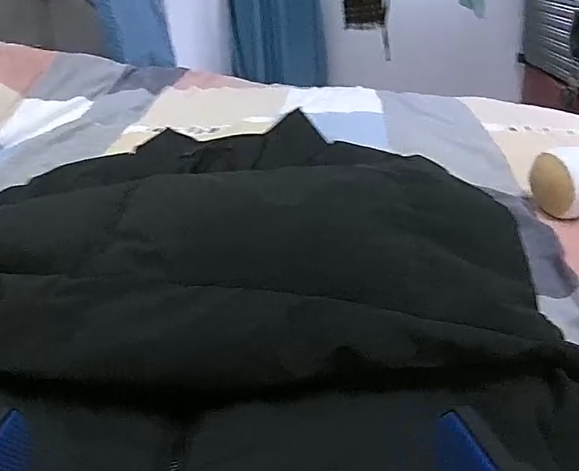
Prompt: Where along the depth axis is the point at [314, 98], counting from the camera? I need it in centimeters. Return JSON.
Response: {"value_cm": 83.0}

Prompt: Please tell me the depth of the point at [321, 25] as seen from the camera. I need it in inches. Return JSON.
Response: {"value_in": 82.3}

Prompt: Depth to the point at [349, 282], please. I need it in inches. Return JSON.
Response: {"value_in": 10.1}

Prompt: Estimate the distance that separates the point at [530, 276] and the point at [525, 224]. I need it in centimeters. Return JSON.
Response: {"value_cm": 16.9}

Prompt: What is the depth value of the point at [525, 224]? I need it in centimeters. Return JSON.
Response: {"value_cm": 44.8}

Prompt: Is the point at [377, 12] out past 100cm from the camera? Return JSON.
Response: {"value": true}

